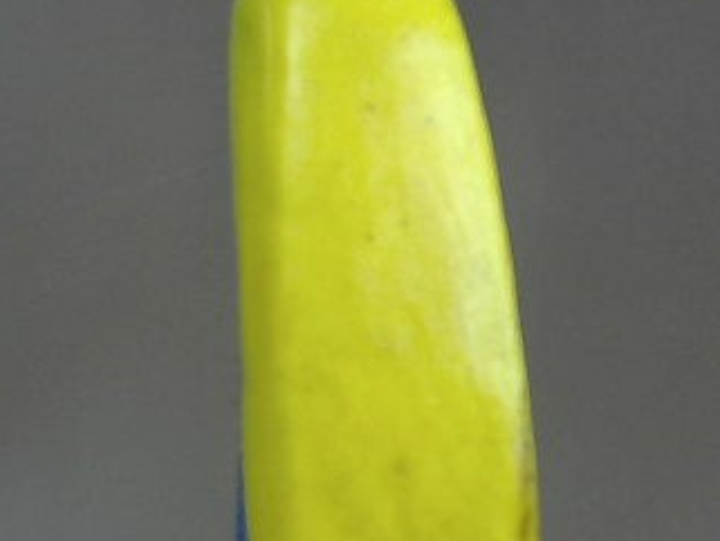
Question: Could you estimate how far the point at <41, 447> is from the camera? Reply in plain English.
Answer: The camera sees the point at <41, 447> at a depth of 19.9 inches.

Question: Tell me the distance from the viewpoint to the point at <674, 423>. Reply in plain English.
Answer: Seen from the camera, the point at <674, 423> lies at a depth of 15.5 inches.

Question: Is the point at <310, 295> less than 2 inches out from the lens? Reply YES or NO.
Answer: NO

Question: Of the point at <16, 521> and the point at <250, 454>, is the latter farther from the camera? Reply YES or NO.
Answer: NO

